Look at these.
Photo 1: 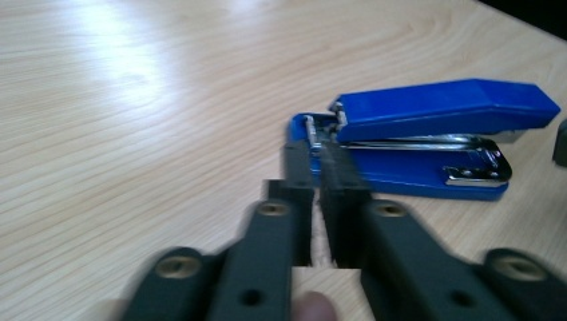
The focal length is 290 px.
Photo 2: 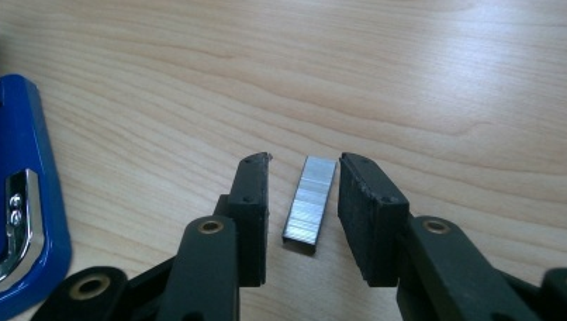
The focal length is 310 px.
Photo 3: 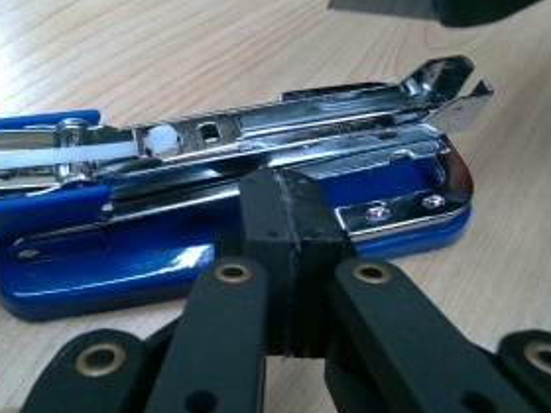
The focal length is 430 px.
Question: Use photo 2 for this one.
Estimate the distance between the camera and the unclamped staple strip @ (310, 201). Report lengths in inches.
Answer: 4.6

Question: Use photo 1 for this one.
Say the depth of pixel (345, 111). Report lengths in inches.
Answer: 5.9

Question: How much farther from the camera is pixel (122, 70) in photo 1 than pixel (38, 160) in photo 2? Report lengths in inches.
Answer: 2.4

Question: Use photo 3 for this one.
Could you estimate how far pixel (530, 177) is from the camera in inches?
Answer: 6.2

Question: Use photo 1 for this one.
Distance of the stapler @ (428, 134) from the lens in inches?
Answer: 5.8

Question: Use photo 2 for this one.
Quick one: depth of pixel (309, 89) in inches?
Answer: 6.3

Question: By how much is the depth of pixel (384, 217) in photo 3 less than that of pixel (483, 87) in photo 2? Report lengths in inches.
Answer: 1.3

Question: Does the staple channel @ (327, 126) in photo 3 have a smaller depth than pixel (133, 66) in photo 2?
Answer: yes

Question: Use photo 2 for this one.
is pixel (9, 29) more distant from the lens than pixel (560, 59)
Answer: yes

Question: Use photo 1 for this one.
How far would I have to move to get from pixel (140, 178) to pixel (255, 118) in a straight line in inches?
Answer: 3.0

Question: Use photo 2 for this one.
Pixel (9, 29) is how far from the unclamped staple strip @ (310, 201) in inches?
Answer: 10.2

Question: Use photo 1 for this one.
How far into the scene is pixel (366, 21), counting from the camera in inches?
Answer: 12.4

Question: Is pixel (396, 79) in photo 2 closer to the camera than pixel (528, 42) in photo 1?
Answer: yes

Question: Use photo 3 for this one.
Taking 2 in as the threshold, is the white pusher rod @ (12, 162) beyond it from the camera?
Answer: yes

